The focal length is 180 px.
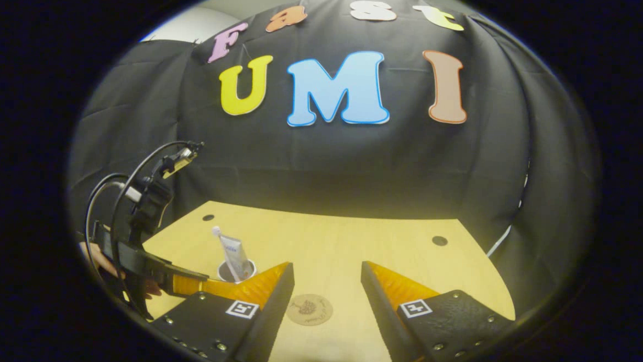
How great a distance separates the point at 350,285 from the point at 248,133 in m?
0.691

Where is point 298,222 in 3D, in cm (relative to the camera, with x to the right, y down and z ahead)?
(-8.1, 16.1, 59.0)

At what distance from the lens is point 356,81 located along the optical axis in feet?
1.569

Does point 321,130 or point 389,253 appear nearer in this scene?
point 389,253

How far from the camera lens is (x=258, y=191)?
0.725 metres

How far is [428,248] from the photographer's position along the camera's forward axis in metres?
0.394

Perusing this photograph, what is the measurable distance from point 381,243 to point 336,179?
28.4 cm

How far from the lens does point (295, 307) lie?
244mm

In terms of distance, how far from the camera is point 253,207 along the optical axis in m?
0.760

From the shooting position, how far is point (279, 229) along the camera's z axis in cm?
54.1

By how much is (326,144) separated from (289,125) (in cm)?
16.0

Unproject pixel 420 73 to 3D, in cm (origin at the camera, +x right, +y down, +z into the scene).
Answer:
(30.6, -39.3, 39.8)

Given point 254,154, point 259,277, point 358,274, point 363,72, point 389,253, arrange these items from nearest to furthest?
point 259,277 < point 358,274 < point 389,253 < point 363,72 < point 254,154

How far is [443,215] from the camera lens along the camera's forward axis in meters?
0.524

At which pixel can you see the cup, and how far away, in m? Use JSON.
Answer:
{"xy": [224, 273], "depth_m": 0.242}

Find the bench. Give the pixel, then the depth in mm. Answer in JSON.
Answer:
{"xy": [362, 244], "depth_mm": 460}

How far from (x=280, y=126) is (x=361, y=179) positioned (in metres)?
0.367

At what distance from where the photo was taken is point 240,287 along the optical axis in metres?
0.090

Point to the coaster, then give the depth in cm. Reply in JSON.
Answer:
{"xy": [310, 310], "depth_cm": 23.9}

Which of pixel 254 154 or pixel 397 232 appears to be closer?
pixel 397 232
